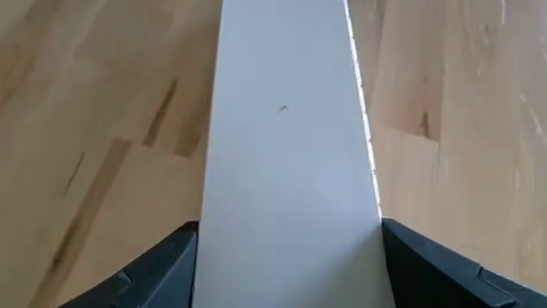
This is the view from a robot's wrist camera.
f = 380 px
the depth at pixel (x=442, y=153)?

about 0.219 meters

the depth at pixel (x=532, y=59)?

about 0.266 meters

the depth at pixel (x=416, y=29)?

about 0.263 meters

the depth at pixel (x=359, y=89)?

about 0.128 meters

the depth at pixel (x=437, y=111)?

about 0.233 meters

